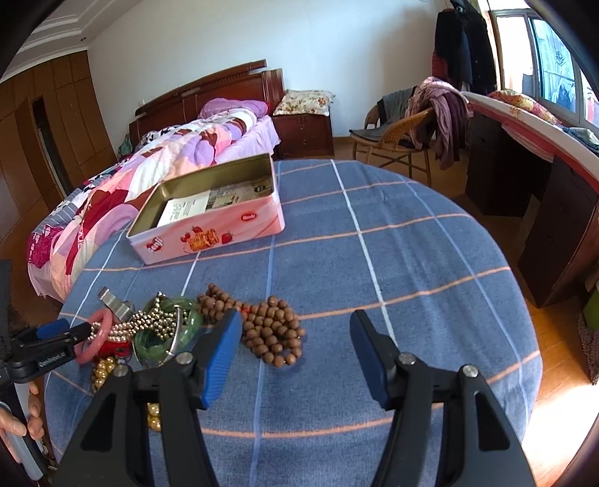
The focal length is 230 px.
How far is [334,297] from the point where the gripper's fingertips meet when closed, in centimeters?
6.1

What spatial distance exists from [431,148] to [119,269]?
133.6 centimetres

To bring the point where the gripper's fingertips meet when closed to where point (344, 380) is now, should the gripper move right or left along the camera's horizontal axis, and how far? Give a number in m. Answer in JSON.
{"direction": "right", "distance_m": 0.032}

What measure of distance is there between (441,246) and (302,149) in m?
2.095

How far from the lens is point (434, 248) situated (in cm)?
18.9

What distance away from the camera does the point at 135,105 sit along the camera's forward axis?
79.52 inches

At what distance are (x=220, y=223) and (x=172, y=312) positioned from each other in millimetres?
108

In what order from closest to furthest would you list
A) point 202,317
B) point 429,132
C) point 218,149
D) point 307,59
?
1. point 202,317
2. point 429,132
3. point 218,149
4. point 307,59

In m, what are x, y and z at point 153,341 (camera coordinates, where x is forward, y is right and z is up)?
(0.164, -0.122, -0.075)

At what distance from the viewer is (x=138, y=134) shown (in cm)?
213.9

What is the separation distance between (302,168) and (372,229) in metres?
0.195

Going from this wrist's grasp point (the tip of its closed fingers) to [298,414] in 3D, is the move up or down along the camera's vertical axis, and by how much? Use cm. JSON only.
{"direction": "down", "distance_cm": 6.0}

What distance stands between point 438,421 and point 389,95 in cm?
160.2

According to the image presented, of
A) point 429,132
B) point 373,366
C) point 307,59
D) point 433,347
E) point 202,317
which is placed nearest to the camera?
point 373,366

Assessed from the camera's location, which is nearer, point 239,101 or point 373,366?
point 373,366

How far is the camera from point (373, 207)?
0.839 ft

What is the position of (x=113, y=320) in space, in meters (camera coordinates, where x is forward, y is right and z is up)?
(0.184, -0.191, -0.070)

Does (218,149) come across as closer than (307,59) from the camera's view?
Yes

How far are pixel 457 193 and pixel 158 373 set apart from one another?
5.884 feet

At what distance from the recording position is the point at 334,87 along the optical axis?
1844 mm

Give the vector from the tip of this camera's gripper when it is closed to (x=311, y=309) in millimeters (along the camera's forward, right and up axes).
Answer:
(48, 14, -6)

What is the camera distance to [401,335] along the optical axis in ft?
0.460

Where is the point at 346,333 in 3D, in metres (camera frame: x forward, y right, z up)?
(0.154, 0.039, -0.056)

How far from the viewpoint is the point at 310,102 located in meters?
1.722

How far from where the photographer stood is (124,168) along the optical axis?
2.870 ft

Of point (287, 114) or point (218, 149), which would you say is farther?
point (287, 114)

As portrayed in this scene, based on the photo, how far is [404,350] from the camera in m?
0.131
